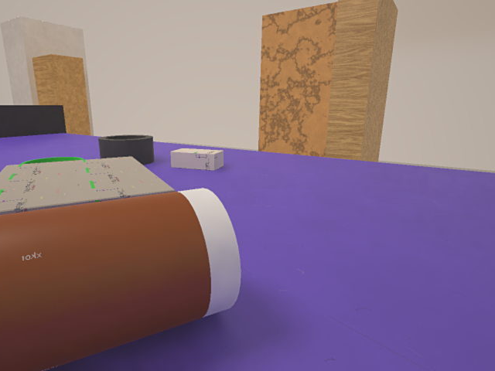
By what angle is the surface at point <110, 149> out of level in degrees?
90
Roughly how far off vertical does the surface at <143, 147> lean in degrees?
0
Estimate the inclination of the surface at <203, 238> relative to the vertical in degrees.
37
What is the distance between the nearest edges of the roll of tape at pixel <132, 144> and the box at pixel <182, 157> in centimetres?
5.7
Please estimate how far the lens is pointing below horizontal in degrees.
15
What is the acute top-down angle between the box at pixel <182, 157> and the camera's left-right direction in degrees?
16
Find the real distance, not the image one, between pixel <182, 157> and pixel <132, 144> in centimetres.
9.5
